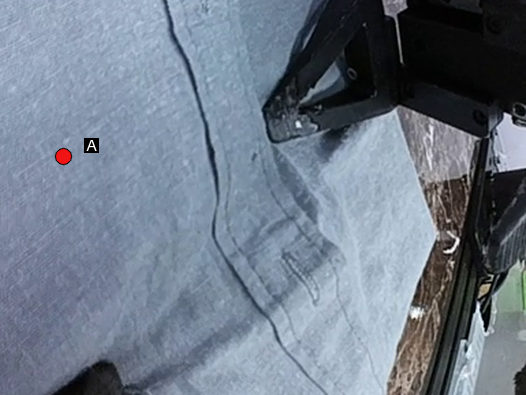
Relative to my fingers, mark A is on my left.
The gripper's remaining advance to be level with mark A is 0.4 inches.
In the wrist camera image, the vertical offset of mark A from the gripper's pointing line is 2.0 inches up.
